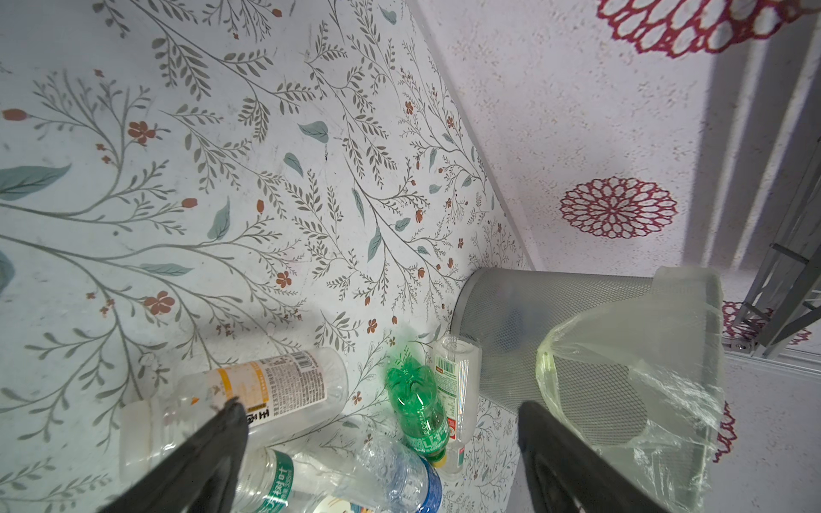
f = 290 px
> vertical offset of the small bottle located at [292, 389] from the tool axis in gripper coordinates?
Down: 3.8 inches.
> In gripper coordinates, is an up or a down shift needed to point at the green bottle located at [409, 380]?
Down.
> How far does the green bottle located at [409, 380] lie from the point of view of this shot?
13.5 inches.
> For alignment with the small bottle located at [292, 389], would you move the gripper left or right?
Left.
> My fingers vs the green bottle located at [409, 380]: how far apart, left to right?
Right: 1.2 inches.
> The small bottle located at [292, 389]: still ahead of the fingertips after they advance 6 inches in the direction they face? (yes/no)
No.
